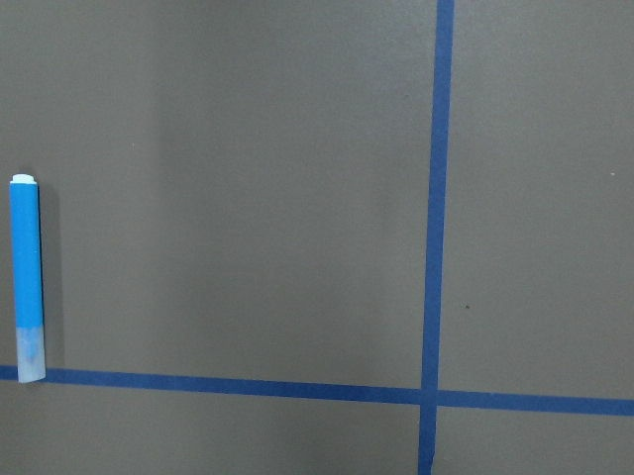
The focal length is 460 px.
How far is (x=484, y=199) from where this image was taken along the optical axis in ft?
0.903

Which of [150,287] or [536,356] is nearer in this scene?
[536,356]

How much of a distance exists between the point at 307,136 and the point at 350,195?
4.5 cm

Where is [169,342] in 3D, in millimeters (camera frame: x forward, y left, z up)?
(297, 96, -70)

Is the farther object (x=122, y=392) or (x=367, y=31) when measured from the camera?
(x=122, y=392)

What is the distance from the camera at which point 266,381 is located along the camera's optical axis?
292 mm

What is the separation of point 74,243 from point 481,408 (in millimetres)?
280

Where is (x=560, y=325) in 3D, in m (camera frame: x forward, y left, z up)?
(0.274, -0.146, -0.054)

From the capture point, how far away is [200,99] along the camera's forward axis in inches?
11.37

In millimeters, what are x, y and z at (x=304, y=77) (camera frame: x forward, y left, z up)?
(282, 8, 98)

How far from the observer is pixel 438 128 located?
27.6cm

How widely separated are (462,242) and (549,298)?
6.1 centimetres

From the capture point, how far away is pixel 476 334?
0.915 ft

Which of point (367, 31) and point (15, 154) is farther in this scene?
point (15, 154)

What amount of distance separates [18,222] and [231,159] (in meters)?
0.141

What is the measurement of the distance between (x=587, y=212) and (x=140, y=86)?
0.286m

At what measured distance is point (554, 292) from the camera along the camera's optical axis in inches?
10.77

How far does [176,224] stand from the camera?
0.293 meters

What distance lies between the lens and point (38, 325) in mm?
299

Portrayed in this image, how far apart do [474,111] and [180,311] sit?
221mm

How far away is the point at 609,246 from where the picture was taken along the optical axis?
0.270 m
